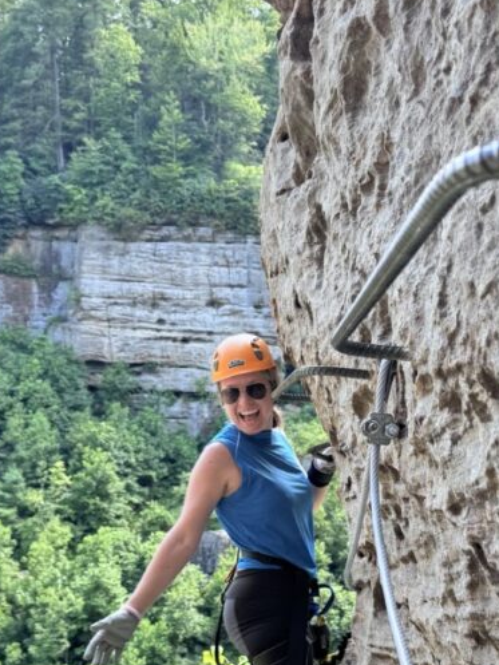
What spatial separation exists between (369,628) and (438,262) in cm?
130

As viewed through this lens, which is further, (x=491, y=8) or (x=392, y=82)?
(x=392, y=82)

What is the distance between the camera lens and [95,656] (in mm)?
2487

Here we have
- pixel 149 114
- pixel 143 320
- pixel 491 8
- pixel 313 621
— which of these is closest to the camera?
pixel 491 8

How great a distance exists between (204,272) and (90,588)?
33.8 ft

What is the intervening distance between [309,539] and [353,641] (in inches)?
14.3

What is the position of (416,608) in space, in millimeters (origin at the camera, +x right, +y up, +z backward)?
(356, -588, -1902)

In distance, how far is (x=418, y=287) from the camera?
1.69 m

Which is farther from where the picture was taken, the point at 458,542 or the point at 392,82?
the point at 392,82

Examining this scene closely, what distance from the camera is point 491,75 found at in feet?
4.96

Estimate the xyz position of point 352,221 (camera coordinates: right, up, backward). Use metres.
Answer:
(0.25, 0.26, -2.22)

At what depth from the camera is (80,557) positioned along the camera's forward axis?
66.9 ft

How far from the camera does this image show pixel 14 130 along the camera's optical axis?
31652mm

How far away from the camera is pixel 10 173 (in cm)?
2939

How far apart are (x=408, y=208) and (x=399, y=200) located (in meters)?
0.05

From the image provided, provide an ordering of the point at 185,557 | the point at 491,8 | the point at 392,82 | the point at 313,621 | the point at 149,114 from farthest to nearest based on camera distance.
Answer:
the point at 149,114 > the point at 313,621 > the point at 185,557 > the point at 392,82 > the point at 491,8

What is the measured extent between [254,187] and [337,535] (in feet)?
41.5

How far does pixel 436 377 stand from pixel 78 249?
87.0ft

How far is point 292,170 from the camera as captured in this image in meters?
2.86

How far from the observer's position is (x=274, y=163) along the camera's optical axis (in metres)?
3.05

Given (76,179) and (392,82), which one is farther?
(76,179)

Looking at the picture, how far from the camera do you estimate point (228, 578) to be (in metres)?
2.75

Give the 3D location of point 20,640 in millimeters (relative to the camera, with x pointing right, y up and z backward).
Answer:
(-4624, -6223, -18496)
